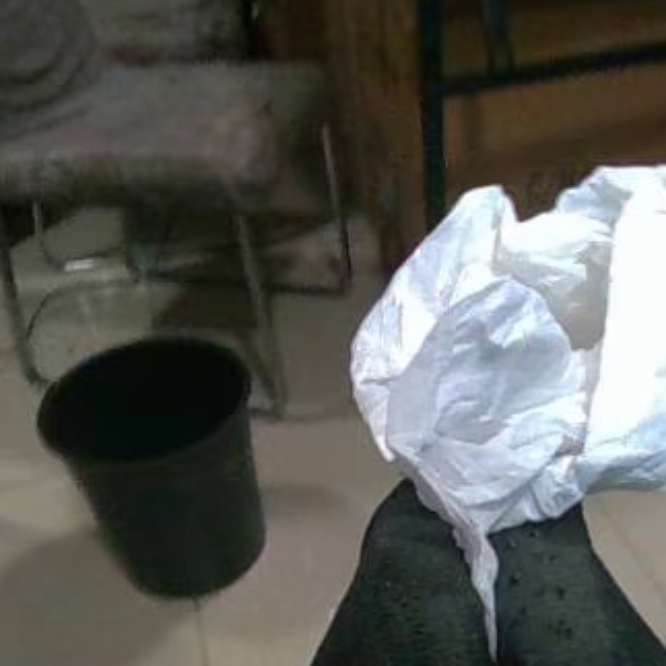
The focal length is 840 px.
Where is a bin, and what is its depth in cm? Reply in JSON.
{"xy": [153, 460], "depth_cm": 87.6}
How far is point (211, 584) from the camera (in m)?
1.046
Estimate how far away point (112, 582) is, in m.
1.081
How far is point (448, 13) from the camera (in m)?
1.089
